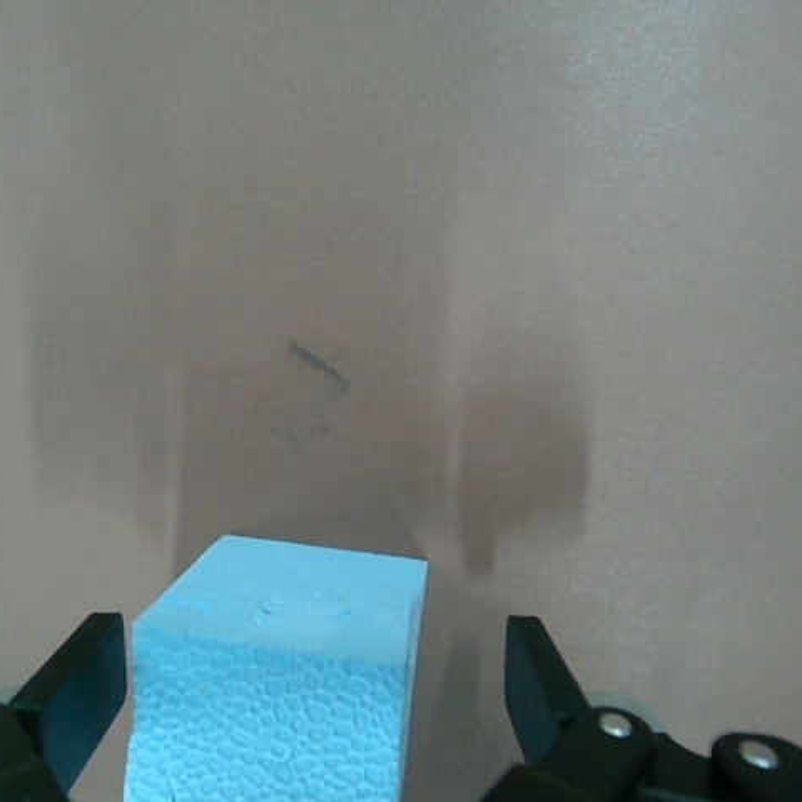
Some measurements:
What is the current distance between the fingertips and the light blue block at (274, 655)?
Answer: The gap is 4.0 centimeters.
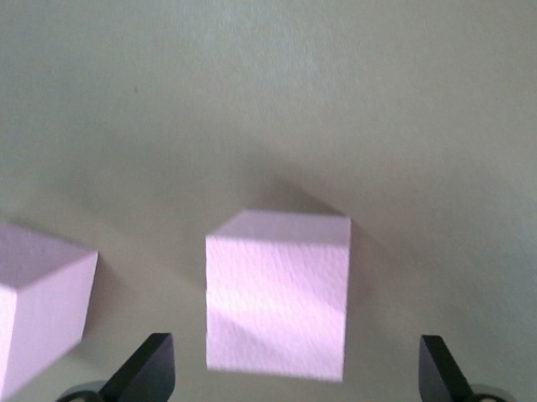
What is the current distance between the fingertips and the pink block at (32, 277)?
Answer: The gap is 13.7 centimeters.
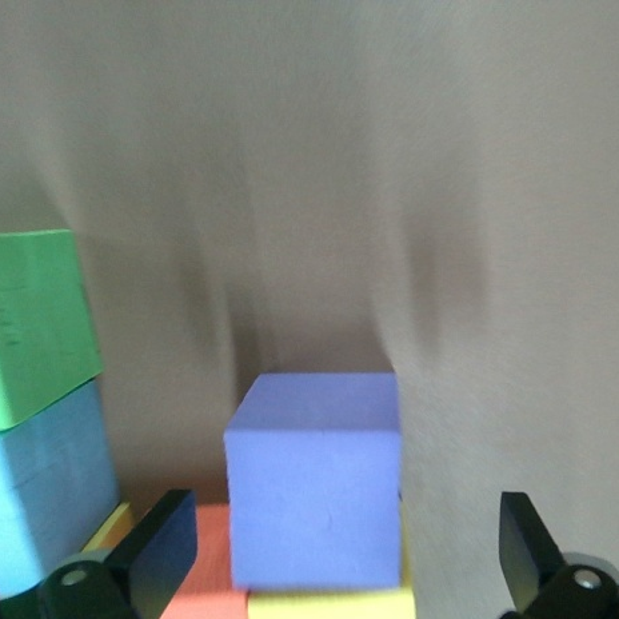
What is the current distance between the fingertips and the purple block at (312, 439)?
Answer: The gap is 3.3 centimeters.
